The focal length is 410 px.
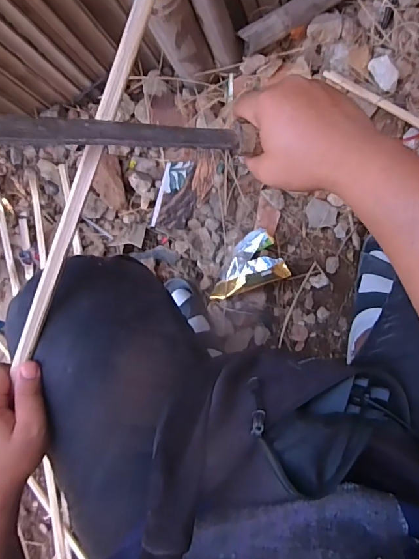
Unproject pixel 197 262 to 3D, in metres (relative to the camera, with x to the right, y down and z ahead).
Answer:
(-0.017, -0.035, 0.779)

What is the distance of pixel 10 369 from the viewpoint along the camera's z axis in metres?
0.408

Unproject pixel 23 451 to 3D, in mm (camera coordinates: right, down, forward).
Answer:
(-160, 150, 390)

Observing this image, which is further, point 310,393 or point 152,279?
point 152,279

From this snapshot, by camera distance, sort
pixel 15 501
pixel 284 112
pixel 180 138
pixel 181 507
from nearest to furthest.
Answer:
pixel 181 507
pixel 284 112
pixel 180 138
pixel 15 501

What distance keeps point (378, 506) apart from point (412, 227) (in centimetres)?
20.4

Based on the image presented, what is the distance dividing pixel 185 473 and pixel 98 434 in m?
0.139

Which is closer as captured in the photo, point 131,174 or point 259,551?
point 259,551

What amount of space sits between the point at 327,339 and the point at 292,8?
56.7 cm

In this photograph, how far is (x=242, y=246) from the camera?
73.1cm

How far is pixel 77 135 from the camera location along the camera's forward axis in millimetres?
323

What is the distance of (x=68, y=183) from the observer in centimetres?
79.6

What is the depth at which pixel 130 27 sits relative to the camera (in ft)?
1.056

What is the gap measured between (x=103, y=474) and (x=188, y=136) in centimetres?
31.6

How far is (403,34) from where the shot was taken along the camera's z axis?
0.665 meters

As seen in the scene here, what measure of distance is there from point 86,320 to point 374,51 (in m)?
0.652

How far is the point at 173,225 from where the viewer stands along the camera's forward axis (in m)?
0.785

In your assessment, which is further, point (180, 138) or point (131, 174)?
point (131, 174)

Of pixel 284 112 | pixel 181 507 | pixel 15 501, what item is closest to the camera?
pixel 181 507

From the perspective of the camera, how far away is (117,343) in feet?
1.351

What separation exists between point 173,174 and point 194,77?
6.81 inches

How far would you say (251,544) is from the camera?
0.954ft

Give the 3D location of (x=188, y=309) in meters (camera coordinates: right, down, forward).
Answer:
(-0.032, 0.051, 0.741)
